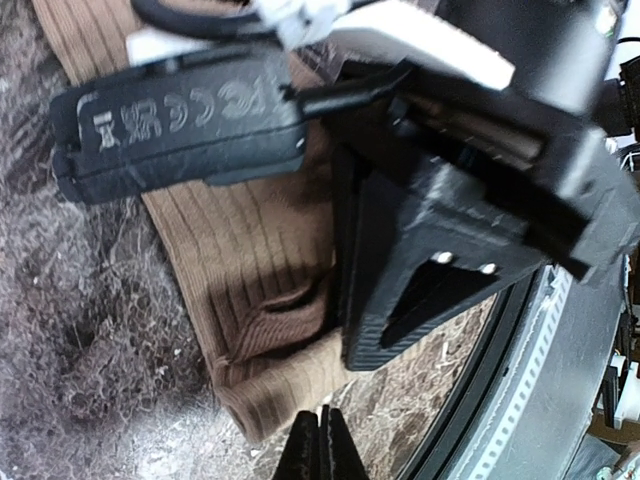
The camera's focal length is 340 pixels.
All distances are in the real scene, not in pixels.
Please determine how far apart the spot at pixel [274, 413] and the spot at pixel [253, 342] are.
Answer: ~2.6 centimeters.
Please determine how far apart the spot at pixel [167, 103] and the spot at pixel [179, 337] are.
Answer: ~8.1 centimeters.
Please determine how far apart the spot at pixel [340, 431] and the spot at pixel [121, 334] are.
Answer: ~7.4 centimeters.
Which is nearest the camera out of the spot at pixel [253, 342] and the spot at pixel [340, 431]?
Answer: The spot at pixel [340, 431].
